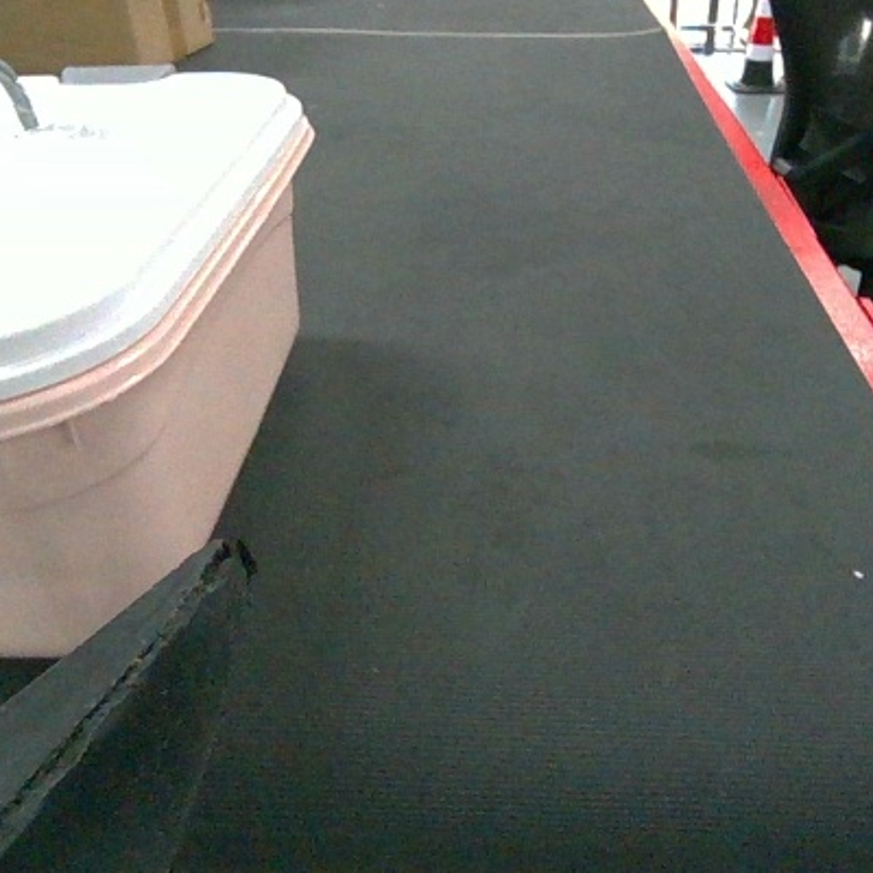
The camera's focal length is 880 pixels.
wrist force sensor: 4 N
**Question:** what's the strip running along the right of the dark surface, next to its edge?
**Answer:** a red strip

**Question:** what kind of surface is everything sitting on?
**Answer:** a flat, dark grey or black surface

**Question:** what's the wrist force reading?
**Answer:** 4 N

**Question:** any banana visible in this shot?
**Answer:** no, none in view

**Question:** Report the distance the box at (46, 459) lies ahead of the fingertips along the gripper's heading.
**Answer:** 14.5 cm

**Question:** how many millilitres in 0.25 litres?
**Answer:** 250 mL

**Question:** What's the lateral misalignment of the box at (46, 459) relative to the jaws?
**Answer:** 15.9 cm to the left

